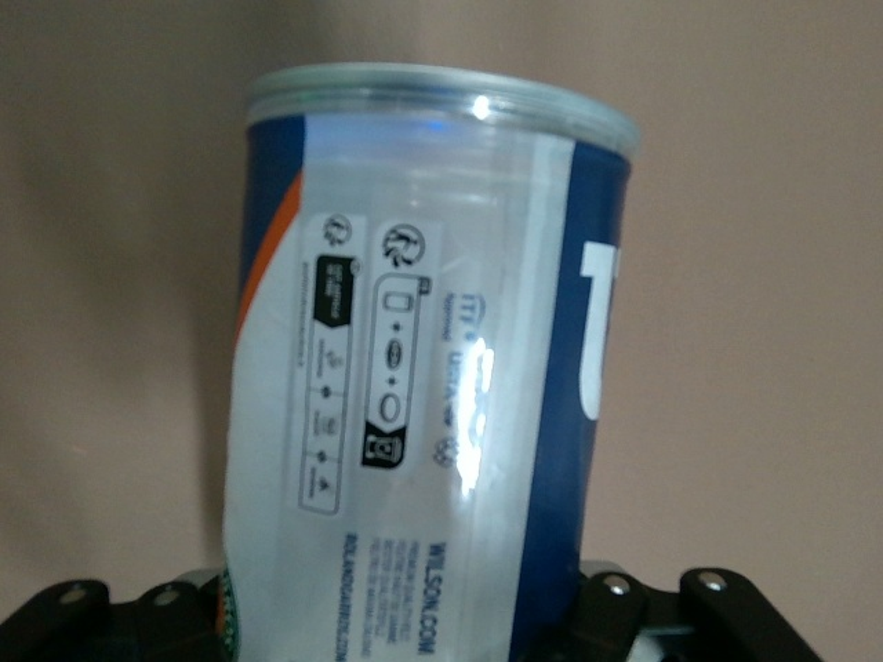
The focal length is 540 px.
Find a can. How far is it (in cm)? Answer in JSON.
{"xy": [433, 207], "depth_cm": 8.4}
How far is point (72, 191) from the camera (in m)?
0.192
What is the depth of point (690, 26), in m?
0.244
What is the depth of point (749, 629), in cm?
9.0
